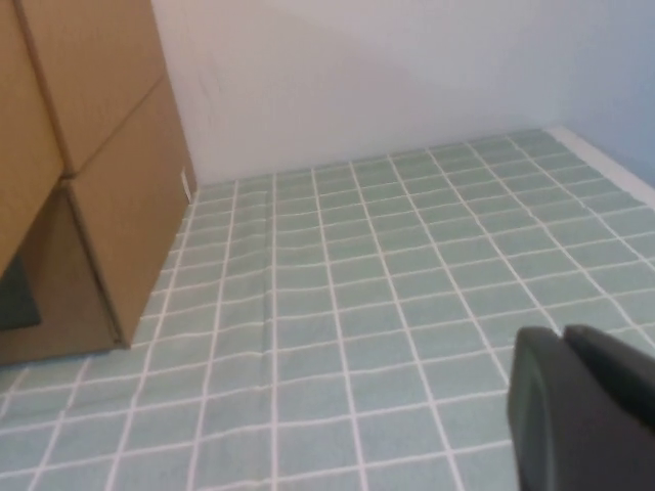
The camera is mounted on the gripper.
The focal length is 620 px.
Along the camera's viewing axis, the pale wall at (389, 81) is 728mm out.
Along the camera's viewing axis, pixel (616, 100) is 746mm out.
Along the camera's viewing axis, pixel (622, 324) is 410mm out.
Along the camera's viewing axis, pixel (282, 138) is 758mm out.
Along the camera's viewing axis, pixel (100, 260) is 444mm out.
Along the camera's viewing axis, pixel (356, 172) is 733mm out.
